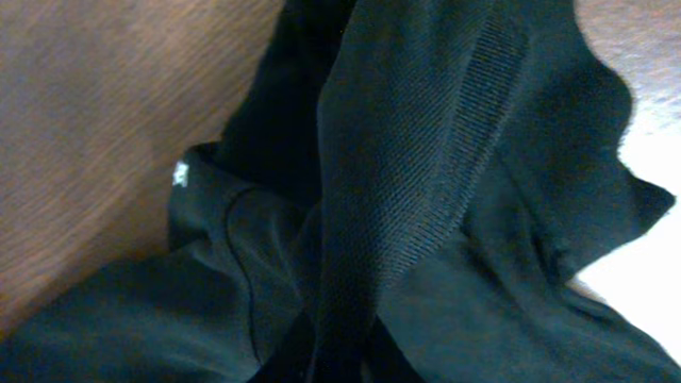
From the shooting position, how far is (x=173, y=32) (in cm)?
17.5

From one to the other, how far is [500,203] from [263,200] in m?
0.112

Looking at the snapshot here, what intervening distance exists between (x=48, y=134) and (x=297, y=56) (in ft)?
0.525

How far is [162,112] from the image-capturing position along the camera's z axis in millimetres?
189

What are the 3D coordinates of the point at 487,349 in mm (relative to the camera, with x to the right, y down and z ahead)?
(87, 92, 197)

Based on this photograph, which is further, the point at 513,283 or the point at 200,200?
the point at 200,200

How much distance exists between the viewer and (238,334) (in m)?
0.202

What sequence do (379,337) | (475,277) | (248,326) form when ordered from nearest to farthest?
1. (379,337)
2. (475,277)
3. (248,326)

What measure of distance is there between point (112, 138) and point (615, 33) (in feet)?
0.845

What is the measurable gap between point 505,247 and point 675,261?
0.295ft

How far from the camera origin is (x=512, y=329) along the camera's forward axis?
189 mm

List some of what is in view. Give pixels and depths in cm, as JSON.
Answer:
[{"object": "white neck label", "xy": [182, 173], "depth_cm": 19.3}]

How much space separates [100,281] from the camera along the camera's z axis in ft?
0.734

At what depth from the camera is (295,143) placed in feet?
0.575

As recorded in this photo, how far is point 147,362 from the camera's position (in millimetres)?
241

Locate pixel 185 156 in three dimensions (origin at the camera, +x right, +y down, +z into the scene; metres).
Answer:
(-0.085, -0.019, 0.192)

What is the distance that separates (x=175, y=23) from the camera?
0.571ft

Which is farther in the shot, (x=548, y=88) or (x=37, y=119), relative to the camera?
(x=37, y=119)
